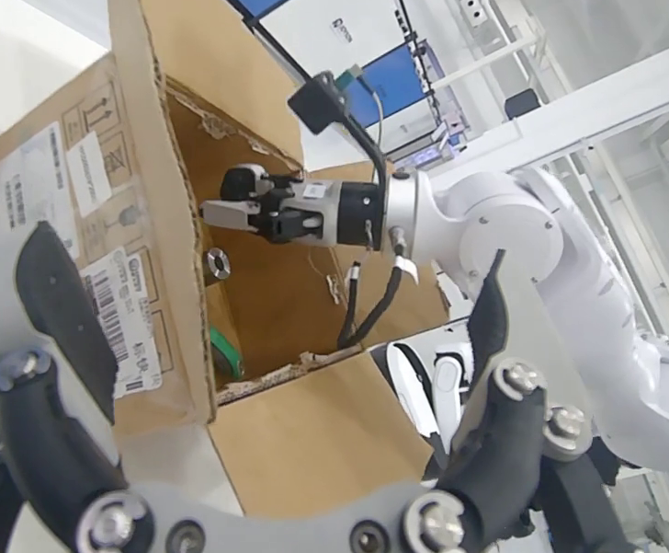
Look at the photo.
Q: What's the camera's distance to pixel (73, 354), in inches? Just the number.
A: 3.4
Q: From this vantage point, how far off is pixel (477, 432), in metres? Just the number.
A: 0.082
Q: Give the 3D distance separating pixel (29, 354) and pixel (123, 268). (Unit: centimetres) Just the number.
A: 17.1
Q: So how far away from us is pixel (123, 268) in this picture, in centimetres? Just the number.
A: 23.3
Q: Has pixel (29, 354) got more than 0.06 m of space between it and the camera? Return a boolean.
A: True
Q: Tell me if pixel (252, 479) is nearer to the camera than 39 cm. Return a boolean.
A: True
